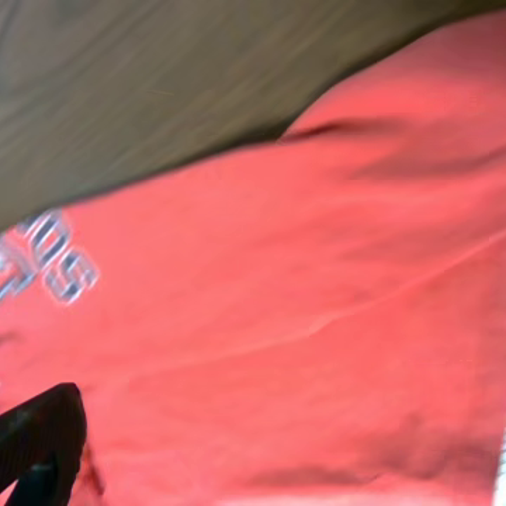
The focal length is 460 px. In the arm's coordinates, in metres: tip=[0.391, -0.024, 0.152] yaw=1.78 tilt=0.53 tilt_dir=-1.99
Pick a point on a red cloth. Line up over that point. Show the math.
Red cloth: pixel (270, 301)
Going straight down, the gripper lands at: (439, 282)
Offset right in the image ≈ -0.103 m
Offset up in the image ≈ -0.021 m
Image right, in the arm's axes = (cos(yaw), sin(yaw)) = (cos(1.78), sin(1.78)) = (-0.208, 0.978)
Image up, in the arm's axes = (-sin(yaw), cos(yaw)) = (-0.978, -0.208)
Move = offset right · image right + offset up · image up = -0.103 · (-0.208, 0.978) + (-0.021) · (-0.978, -0.208) = (0.042, -0.096) m
Target = tip + move = (0.391, -0.024) + (0.042, -0.096) = (0.433, -0.120) m
Distance to move = √(0.042² + (-0.096)²) = 0.105 m
Lined up already (within 0.02 m)? 0.105 ≥ 0.02, so no
